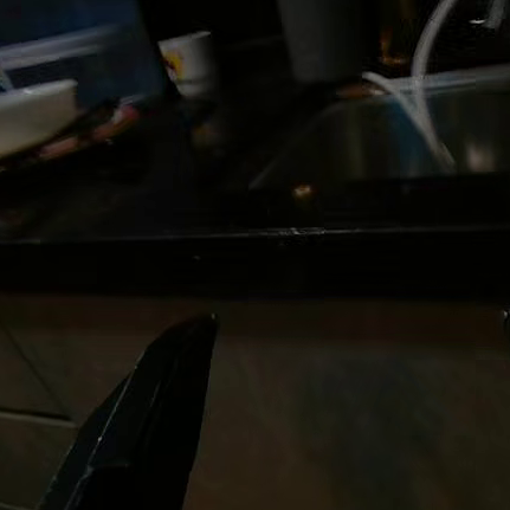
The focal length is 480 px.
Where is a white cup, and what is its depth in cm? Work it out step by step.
Location: (188, 55)
Opposite edges: (168, 71), (214, 60)
Size in pixels = sqrt((214 - 168)**2 + (71 - 60)**2) = 47 px
Physical size ~ 7.4 cm
Depth = focal length * physical size / size in pixels = 480 * 7.4 / 47 = 75.6 cm
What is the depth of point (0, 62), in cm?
66.6
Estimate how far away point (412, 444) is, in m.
0.364
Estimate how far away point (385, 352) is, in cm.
31.4
